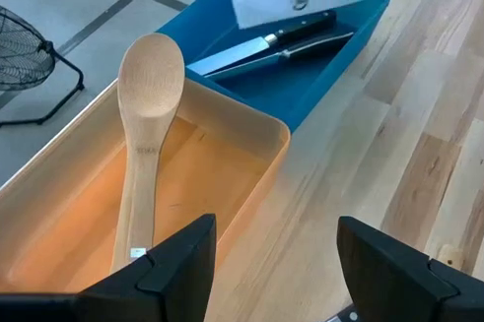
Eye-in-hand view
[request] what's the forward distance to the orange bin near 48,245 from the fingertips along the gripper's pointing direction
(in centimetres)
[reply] That'd be 17.6 cm.
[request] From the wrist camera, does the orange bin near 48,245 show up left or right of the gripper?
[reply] It's left for the orange bin near 48,245.
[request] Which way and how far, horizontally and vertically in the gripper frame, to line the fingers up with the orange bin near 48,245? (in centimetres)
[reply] It's 20.9 cm to the left and 11.2 cm down.
